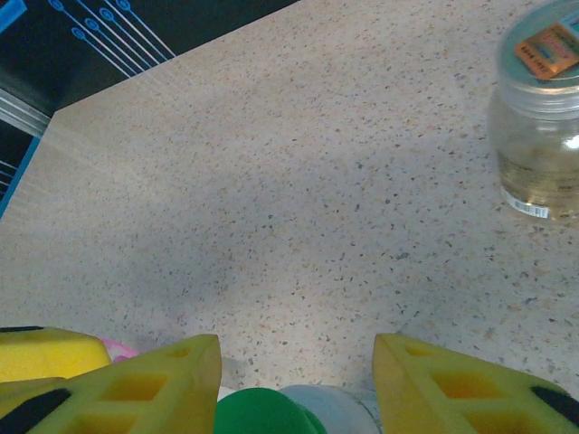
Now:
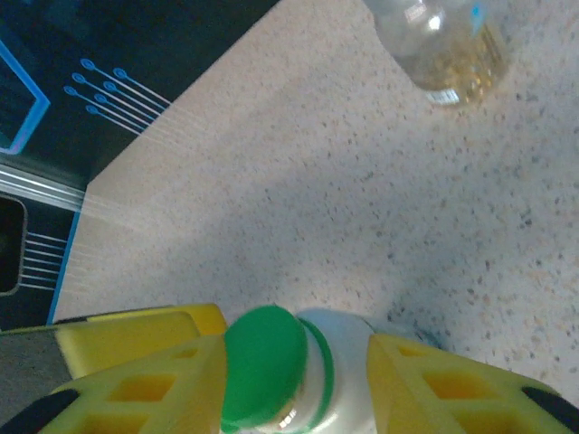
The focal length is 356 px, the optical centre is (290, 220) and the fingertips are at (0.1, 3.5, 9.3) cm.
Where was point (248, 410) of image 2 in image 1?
out of view
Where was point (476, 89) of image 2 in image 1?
[572, 213]
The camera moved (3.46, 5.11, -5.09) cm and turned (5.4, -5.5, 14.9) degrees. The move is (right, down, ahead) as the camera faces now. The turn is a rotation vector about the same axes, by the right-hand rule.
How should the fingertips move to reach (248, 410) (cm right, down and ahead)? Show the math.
In image 1: out of view, so can't triangulate
Depth by eye ~ 9.8 cm
Right of the camera = (x - centre x) * depth / focal length = (248 - 290) * 9.8 / 356 = -1.2 cm
Down from the camera = (y - centre y) * depth / focal length = (410 - 220) * 9.8 / 356 = 5.2 cm
From the fingertips = (right, down, depth) - fingertips = (-1.2, 5.2, 9.8) - (0.1, 3.5, 9.3) = (-1.3, 1.7, 0.5) cm
Would closing now pinch that exact spot? no
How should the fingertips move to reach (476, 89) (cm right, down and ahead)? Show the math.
In image 1: (572, 213)
Lens distortion: small
Corrected for the turn = (572, 213) rotated by (-5.4, 5.5, -14.9) degrees = (621, 164)
Parallax in x = 621 - 476 = 145 px
Pixels from centre = 621 - 290 = 331 px
Depth = (focal length * move right - pixels from centre * move ahead) / parallax = (356 * 3.46 - 331 * (-5.09)) / 145 = (1231.76 - (-1684.79)) / 145 = 2916.55 / 145 = 20.1 cm
Right of the camera = (x - centre x) * depth / focal length = (476 - 290) * 20.1 / 356 = 10.5 cm
Down from the camera = (y - centre y) * depth / focal length = (89 - 220) * 20.1 / 356 = -7.4 cm
From the fingertips = (right, down, depth) - fingertips = (10.5, -7.4, 20.1) - (0.1, 3.5, 9.3) = (10.4, -10.9, 10.8) cm
Would closing now pinch that exact spot? no
